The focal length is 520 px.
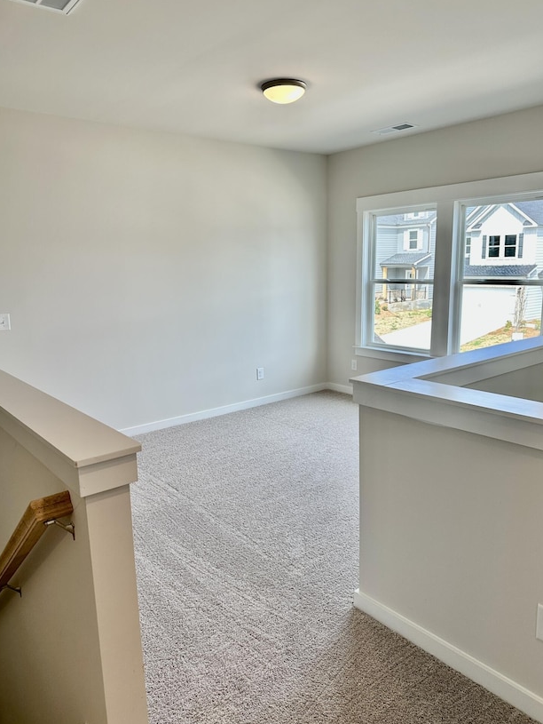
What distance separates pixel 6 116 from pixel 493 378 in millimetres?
3666

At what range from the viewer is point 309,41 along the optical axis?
263 cm

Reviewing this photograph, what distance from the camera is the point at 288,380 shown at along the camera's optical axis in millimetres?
5770

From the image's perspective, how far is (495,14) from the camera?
2397 mm

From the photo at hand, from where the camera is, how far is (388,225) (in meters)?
5.32

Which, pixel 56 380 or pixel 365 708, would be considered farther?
pixel 56 380

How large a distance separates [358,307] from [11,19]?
4.03m

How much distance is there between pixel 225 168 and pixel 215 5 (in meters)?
2.67

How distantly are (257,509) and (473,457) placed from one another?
1.74m

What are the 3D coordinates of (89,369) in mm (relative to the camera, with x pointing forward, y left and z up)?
(4297, 1499, -58)

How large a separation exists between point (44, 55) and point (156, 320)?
226cm

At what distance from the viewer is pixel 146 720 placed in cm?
140

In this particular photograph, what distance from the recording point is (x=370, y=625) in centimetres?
217

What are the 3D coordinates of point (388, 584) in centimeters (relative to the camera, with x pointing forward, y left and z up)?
(214, -48, -91)

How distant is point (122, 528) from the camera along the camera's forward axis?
130 centimetres

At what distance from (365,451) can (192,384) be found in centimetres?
303

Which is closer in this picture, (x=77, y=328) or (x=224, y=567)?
(x=224, y=567)

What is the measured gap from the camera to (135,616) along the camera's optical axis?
4.44 feet

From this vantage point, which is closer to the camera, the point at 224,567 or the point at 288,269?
the point at 224,567

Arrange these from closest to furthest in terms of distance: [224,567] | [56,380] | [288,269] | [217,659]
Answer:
[217,659] → [224,567] → [56,380] → [288,269]

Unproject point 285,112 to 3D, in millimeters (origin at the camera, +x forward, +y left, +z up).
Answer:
(3920, -104, 1878)

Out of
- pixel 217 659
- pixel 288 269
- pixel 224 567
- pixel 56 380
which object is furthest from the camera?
pixel 288 269

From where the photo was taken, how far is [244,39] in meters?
2.59
